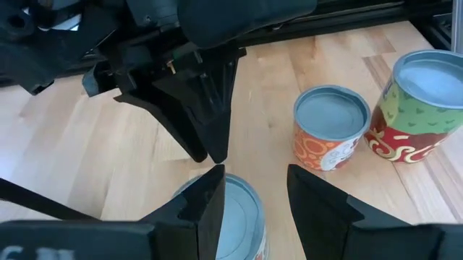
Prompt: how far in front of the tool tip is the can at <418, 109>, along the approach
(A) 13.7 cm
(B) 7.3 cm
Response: (B) 7.3 cm

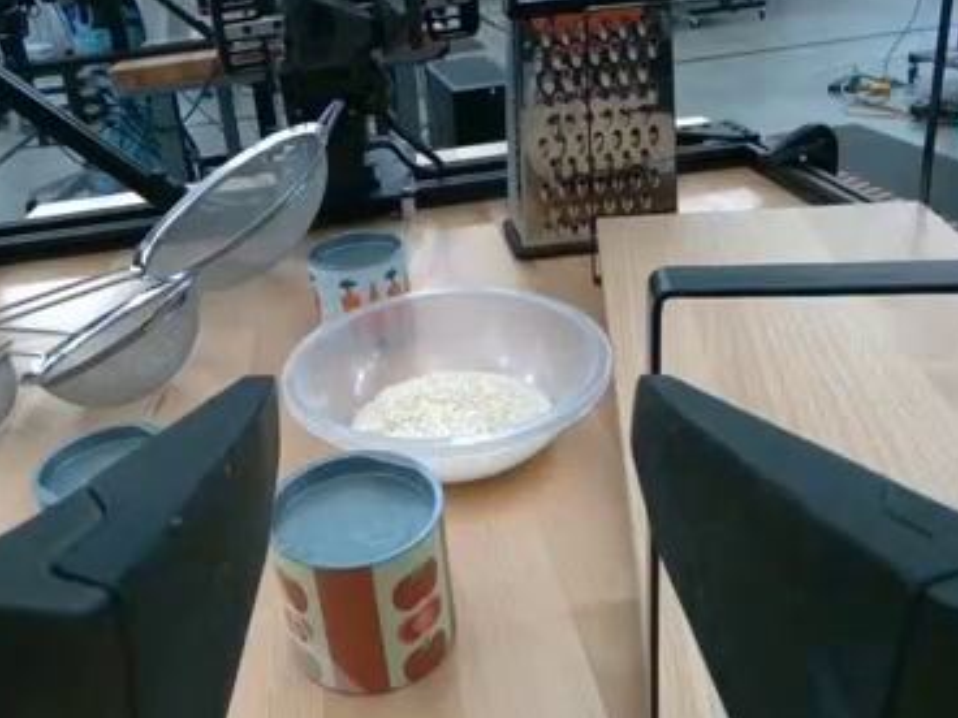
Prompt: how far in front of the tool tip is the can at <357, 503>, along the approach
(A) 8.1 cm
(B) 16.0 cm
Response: (B) 16.0 cm

